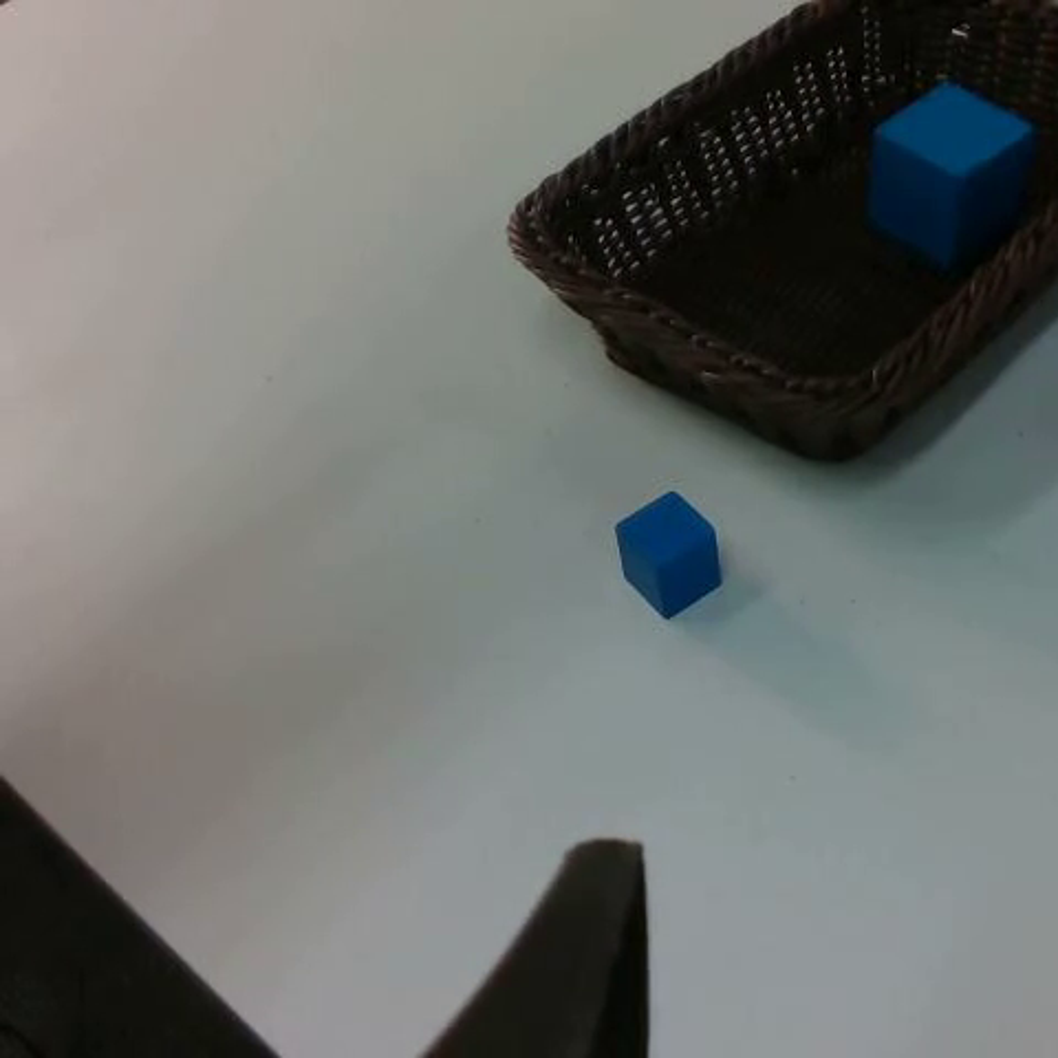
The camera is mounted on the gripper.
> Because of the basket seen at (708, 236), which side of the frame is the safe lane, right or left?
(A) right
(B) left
B
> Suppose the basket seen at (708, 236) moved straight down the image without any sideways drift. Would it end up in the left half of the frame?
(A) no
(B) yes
A
